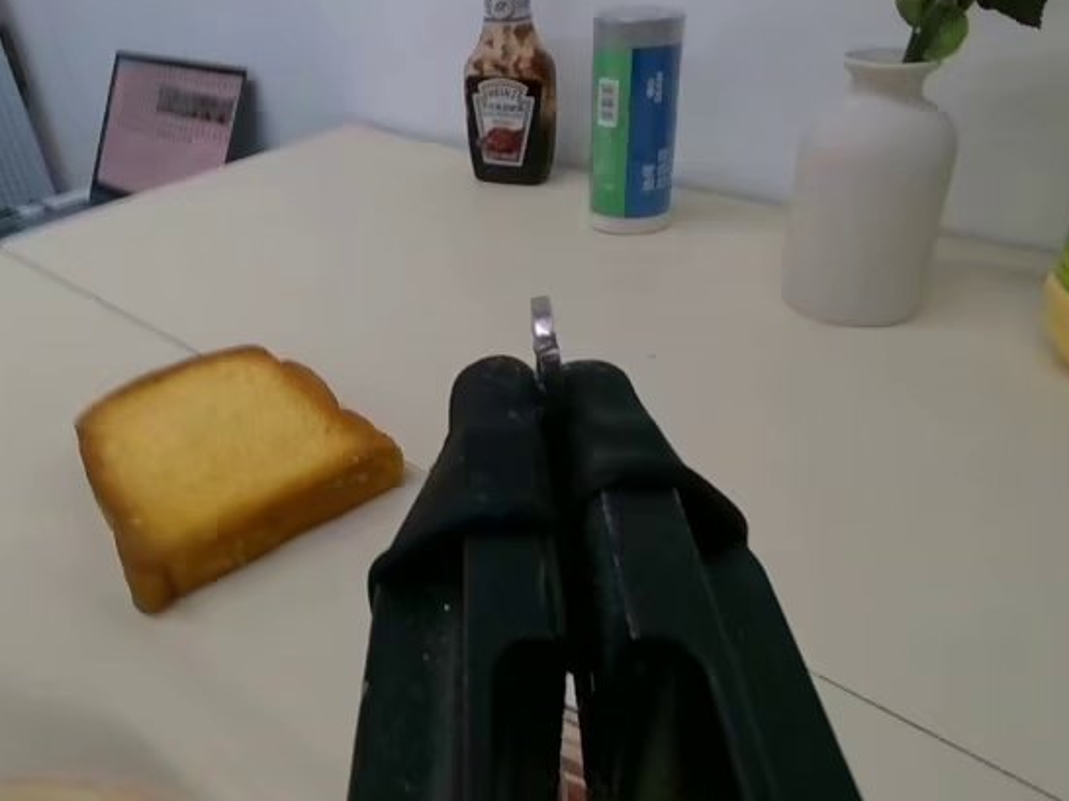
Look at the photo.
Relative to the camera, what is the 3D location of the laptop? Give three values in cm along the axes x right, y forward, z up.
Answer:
(-38.0, 101.6, 27.6)
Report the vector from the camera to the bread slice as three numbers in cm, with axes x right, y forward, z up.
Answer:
(-9.8, 32.1, -5.0)
